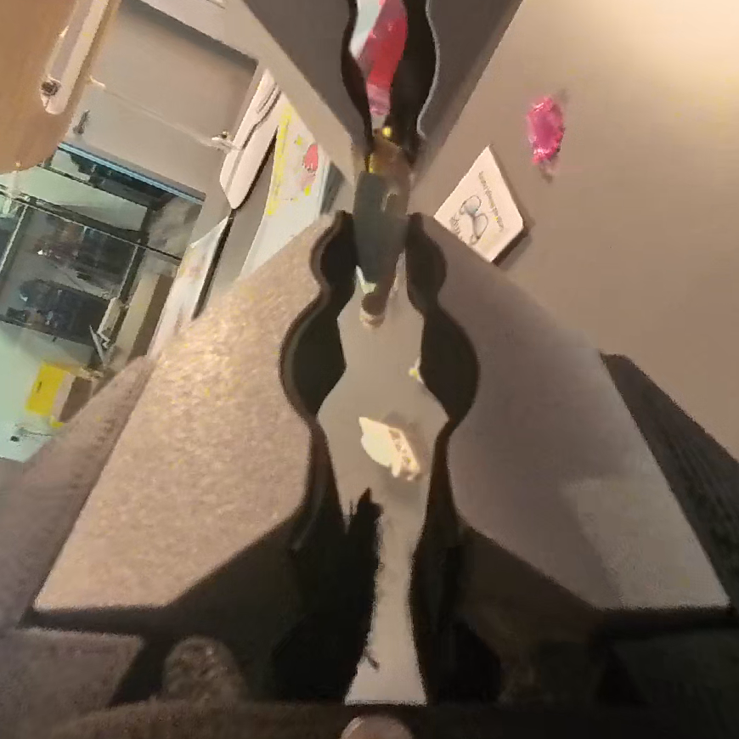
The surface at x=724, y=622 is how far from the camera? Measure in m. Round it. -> 0.07 m.
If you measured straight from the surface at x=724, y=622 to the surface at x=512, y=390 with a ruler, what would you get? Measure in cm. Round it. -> 3 cm.
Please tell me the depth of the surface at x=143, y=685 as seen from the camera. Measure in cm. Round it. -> 6 cm.
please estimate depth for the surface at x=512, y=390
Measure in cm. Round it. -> 9 cm.
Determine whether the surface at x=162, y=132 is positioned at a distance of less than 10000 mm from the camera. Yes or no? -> Yes.
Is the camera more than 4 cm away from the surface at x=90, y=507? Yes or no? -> Yes.
